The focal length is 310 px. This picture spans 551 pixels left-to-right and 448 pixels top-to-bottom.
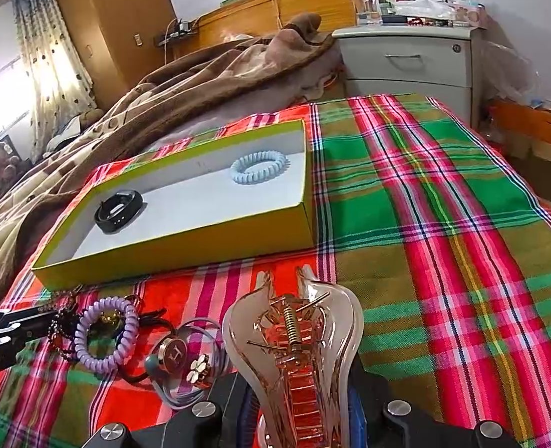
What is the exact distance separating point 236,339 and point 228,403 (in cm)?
2.2

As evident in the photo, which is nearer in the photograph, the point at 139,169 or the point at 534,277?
the point at 534,277

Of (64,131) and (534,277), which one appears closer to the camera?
(534,277)

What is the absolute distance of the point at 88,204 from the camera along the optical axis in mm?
339

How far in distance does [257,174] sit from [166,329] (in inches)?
6.11

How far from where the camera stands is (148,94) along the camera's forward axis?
1243 mm

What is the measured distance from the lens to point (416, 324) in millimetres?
132

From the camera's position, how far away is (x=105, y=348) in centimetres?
17.4

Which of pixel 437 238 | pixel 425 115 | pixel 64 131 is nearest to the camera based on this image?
pixel 437 238

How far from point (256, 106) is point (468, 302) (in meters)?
0.682

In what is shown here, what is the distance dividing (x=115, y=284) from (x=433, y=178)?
262 mm

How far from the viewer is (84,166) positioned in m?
0.575

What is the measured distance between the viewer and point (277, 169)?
27.6 cm

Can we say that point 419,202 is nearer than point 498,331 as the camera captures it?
No

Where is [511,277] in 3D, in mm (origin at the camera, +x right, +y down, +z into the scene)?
(129, 24, 132)

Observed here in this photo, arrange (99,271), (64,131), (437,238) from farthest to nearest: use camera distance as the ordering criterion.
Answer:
(64,131)
(99,271)
(437,238)

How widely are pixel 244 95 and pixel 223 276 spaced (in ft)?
1.979

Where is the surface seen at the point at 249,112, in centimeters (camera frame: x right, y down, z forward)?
(-6.5, -26.7, 70.2)

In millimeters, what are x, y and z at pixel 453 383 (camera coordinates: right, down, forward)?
(77, 66, 103)

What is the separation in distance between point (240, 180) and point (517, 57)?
1058mm

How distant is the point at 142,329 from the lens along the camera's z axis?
0.179 metres

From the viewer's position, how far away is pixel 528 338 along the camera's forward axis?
0.103m

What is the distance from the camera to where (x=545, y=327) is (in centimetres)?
10.2
